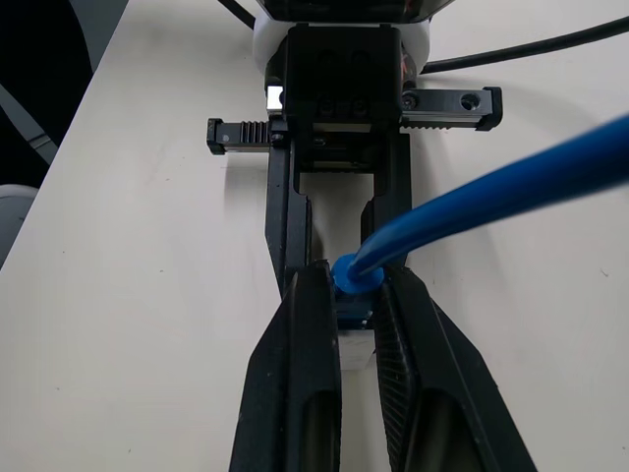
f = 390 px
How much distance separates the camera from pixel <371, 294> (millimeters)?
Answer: ~83 millimeters.
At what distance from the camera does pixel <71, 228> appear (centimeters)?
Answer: ~16.0 centimeters.
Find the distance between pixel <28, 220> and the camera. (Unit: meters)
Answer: ~0.161 meters.
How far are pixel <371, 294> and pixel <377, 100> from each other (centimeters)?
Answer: ~5.8 centimeters.
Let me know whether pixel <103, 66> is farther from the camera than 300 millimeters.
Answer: No.
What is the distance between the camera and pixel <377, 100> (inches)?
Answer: ~4.3 inches.
